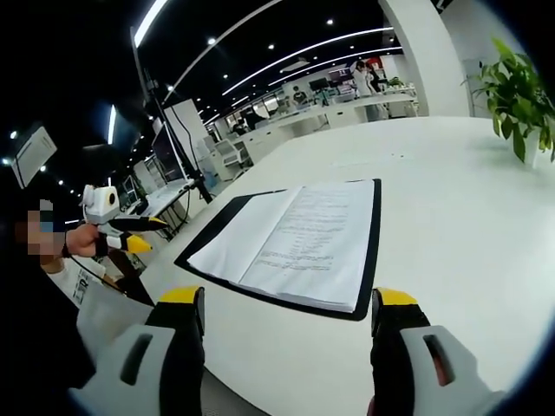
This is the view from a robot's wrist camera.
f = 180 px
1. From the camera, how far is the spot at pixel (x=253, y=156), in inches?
118.1
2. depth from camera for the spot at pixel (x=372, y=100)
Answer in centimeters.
211.9
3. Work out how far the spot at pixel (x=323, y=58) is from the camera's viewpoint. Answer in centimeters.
428.2
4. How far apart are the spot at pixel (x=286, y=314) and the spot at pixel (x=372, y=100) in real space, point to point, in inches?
115.1
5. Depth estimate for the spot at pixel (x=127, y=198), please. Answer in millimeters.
1127
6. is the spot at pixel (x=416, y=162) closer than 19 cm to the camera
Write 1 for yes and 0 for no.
0
